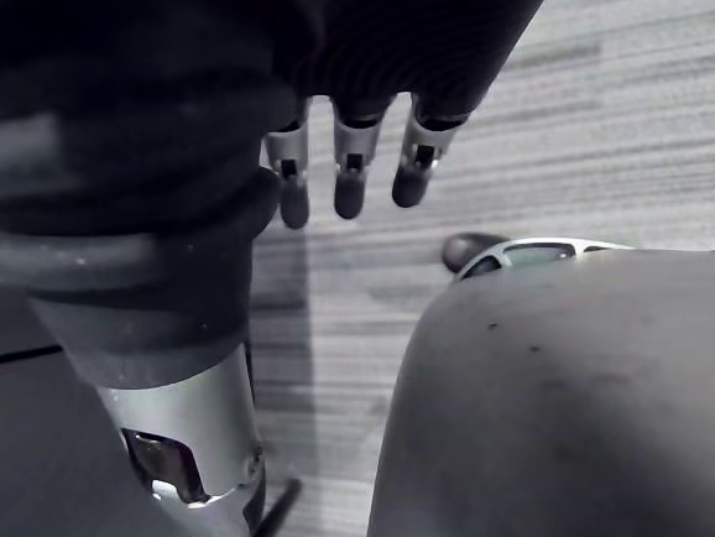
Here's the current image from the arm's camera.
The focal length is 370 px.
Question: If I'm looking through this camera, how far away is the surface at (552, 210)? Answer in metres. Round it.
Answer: Maybe 0.55 metres.

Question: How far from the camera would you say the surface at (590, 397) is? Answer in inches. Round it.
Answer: It's about 3 inches away.

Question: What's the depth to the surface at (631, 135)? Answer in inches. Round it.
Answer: Roughly 21 inches from the viewpoint.

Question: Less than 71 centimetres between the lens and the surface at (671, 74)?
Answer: Yes

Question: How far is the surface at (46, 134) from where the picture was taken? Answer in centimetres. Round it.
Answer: The depth is 4 centimetres.

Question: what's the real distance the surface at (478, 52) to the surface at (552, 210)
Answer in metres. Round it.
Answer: It comes to 0.54 metres.

